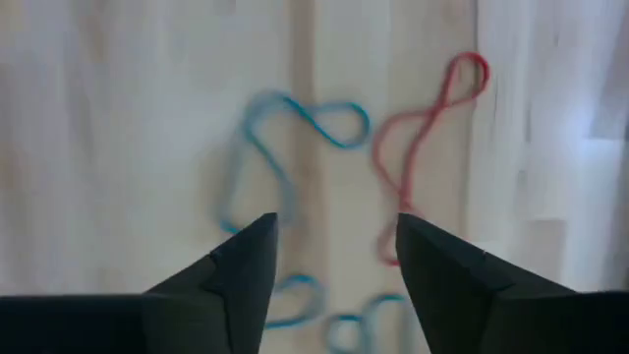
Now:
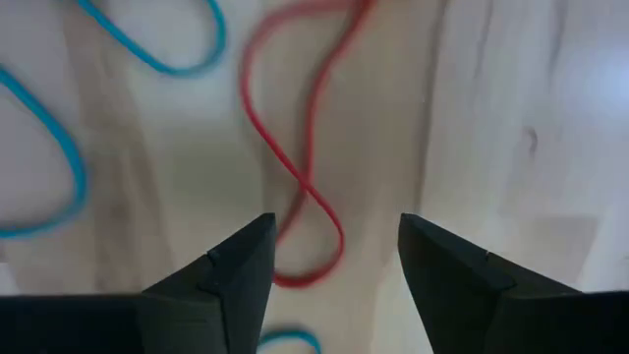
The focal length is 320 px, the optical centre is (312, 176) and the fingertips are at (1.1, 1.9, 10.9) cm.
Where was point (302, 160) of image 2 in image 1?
[402, 185]
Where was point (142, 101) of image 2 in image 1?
[326, 161]
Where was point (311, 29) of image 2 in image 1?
[409, 125]
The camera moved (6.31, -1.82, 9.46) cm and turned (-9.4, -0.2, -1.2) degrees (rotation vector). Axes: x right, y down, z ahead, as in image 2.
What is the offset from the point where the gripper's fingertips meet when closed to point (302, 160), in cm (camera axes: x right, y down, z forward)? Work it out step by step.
Match in image 1: (402, 185)
Lens distortion: small
With the camera's turn undone = (402, 185) rotated by (9.4, 0.2, 1.2) degrees = (404, 134)
Parallax in x = 404 - 302 = 102 px
Pixels from centre = 404 - 312 = 92 px
Depth = (focal length * move right - pixels from centre * move ahead) / parallax = (320 * 6.31 - 92 * 9.46) / 102 = (2019.2 - 870.32) / 102 = 1148.88 / 102 = 11.3 cm
Right of the camera = (x - centre x) * depth / focal length = (302 - 312) * 11.3 / 320 = -0.4 cm
Down from the camera = (y - centre y) * depth / focal length = (160 - 176) * 11.3 / 320 = -0.6 cm
From the fingertips = (right, down, depth) - fingertips = (-0.4, -0.6, 11.3) - (1.1, 1.9, 10.9) = (-1.5, -2.5, 0.4) cm
Between the fingers? no
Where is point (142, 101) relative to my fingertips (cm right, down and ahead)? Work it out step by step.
Match in image 1: (326, 161)
Lens distortion: small
With the camera's turn undone = (326, 161) rotated by (9.4, 0.2, 1.2) degrees = (328, 108)
Parallax in x = 328 - 142 = 186 px
Pixels from centre = 328 - 312 = 16 px
Depth = (focal length * move right - pixels from centre * move ahead) / parallax = (320 * 6.31 - 16 * 9.46) / 186 = (2019.2 - 151.36) / 186 = 1867.84 / 186 = 10.0 cm
Right of the camera = (x - centre x) * depth / focal length = (142 - 312) * 10.0 / 320 = -5.3 cm
Down from the camera = (y - centre y) * depth / focal length = (101 - 176) * 10.0 / 320 = -2.3 cm
From the fingertips = (right, down, depth) - fingertips = (-5.3, -2.3, 10.0) - (1.1, 1.9, 10.9) = (-6.4, -4.2, -0.9) cm
Between the fingers? no
